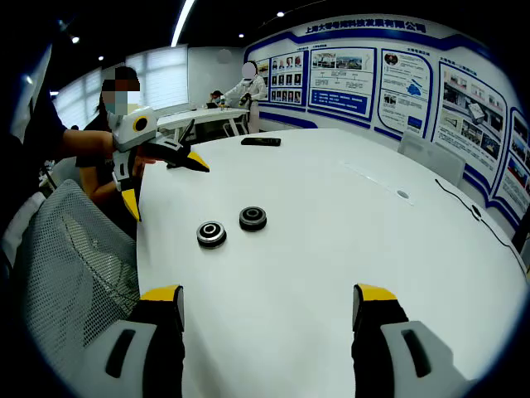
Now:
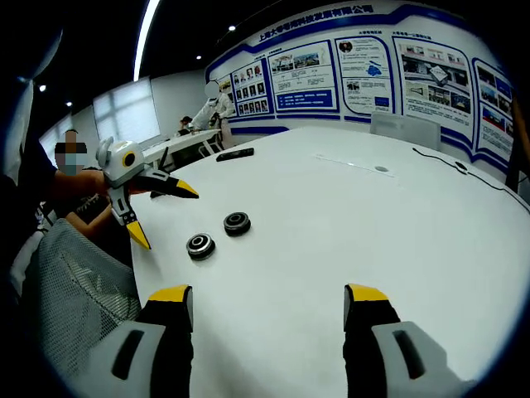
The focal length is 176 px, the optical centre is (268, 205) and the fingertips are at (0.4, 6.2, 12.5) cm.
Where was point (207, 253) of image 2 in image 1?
[217, 243]
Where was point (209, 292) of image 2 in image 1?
[216, 284]
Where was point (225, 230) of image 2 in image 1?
[240, 223]
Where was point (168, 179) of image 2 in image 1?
[180, 149]
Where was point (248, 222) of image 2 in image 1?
[265, 220]
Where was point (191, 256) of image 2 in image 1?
[200, 243]
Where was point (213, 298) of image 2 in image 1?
[219, 290]
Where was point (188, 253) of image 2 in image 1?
[197, 239]
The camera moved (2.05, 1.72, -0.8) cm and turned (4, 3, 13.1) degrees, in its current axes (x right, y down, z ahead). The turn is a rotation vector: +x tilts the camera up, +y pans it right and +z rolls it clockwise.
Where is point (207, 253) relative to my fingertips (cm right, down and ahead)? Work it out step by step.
Match in image 1: (217, 243)
Lens distortion: too large to triangulate
Depth ~ 23.1 cm
Right of the camera ~ -8.6 cm
Down from the camera ~ 6.8 cm
From the fingertips = (right, down, depth) - fingertips = (-8.6, 6.8, 23.1) - (0.4, 6.2, 12.5) = (-9.0, 0.6, 10.6) cm
Between the fingers? no
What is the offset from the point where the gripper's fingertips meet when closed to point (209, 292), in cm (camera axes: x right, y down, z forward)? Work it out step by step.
Match in image 1: (216, 284)
Lens distortion: noticeable, but triangulation still works here
With the camera's turn undone = (216, 284) rotated by (-4, -3, -13.1) degrees = (226, 312)
Shift in y = 312 - 292 = 20 px
Pixels from centre = 312 - 205 = 107 px
Depth = (focal length * move down - pixels from centre * move ahead) / shift = (176 * 1.72 - 107 * (-0.8)) / 20 = (302.72 - (-85.6)) / 20 = 388.32 / 20 = 19.4 cm
Right of the camera ~ -7.4 cm
Down from the camera ~ 10.9 cm
From the fingertips = (right, down, depth) - fingertips = (-7.4, 10.9, 19.4) - (0.4, 6.2, 12.5) = (-7.8, 4.7, 6.9) cm
Between the fingers? no
